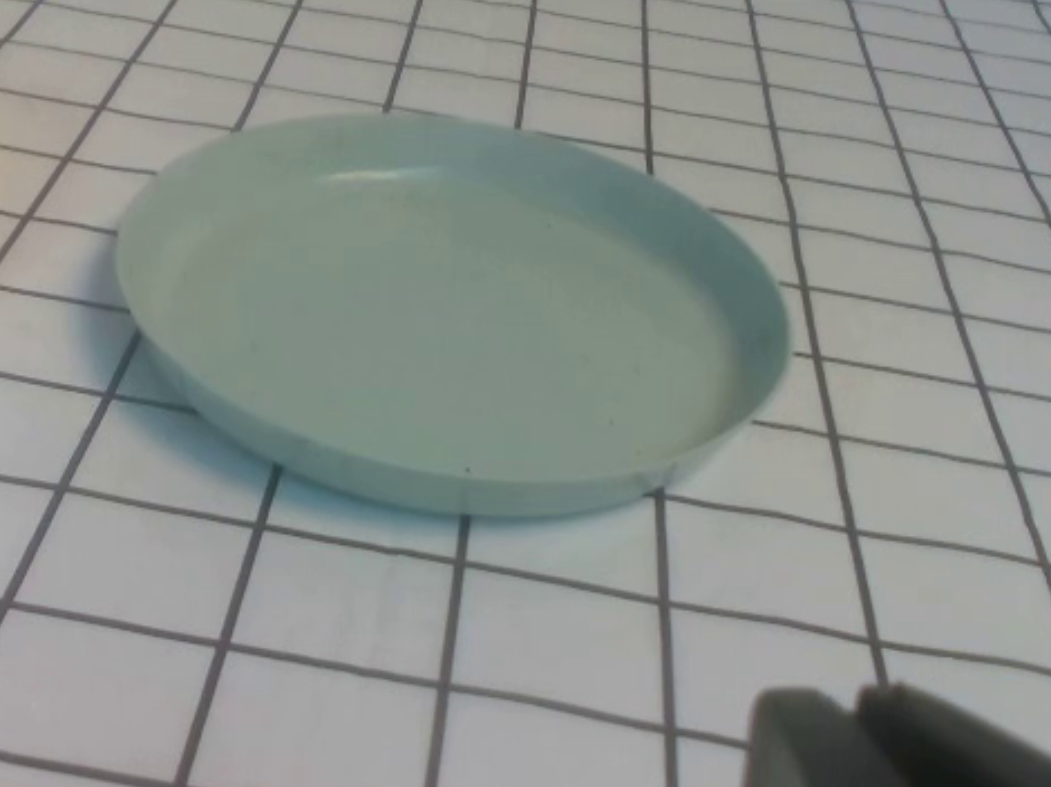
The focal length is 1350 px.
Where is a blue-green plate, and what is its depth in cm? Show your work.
Location: (437, 314)
Edges: (117, 261), (783, 372)
Apparent span = sqrt((783 - 117)^2 + (372 - 261)^2) = 675 px
Physical span ≈ 18.7 cm
Depth = focal length * physical span / apparent span = 1350 * 18.7 / 675 = 37.4 cm
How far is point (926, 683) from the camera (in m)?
0.316
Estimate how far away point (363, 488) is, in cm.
33.6
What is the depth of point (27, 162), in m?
0.457
